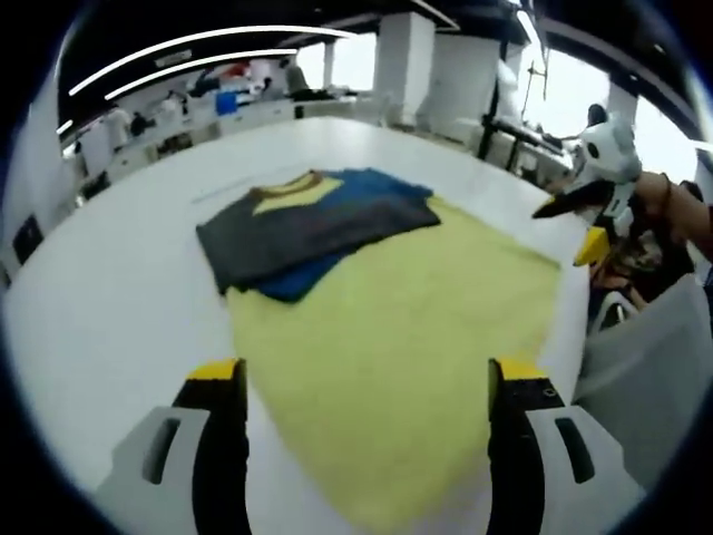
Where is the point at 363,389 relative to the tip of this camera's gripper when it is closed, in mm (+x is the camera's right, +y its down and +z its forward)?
(1, 35, 20)

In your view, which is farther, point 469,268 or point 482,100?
point 482,100

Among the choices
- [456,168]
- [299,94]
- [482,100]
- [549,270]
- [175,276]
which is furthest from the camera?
[482,100]

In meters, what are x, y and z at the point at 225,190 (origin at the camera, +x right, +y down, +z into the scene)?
(-0.252, -0.130, 0.360)

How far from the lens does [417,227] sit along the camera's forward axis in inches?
11.60

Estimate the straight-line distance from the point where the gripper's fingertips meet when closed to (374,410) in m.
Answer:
0.05

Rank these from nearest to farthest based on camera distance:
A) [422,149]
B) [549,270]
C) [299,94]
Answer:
[549,270]
[422,149]
[299,94]

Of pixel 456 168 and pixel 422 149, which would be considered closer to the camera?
pixel 456 168

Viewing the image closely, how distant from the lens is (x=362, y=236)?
0.867 feet

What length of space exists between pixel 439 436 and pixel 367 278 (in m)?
0.15

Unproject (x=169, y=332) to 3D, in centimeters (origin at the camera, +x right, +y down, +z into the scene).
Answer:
(-17.7, 6.3, 15.2)

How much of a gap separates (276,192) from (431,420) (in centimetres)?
34.9

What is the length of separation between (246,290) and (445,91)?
16.450 ft

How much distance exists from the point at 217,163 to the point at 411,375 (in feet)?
2.03

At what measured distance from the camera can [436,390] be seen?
0.14 meters

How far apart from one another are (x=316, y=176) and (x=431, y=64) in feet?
16.03

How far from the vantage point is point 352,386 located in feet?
0.48

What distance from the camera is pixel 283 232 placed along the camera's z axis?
26.1 centimetres

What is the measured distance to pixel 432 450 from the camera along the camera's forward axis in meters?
0.11

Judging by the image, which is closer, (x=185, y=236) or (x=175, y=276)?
(x=175, y=276)

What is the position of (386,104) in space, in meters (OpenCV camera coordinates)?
(0.230, -1.771, 2.225)

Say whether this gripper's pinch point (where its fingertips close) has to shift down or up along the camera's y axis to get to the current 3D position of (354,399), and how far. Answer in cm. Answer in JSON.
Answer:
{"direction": "down", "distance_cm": 4.0}

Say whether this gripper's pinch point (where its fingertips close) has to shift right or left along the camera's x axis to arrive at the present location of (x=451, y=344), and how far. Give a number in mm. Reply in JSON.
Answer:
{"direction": "right", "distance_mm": 72}

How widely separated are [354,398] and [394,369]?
0.04m

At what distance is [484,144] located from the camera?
2.600 ft

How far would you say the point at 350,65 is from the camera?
13.078 feet

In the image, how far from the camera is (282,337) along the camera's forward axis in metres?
0.17
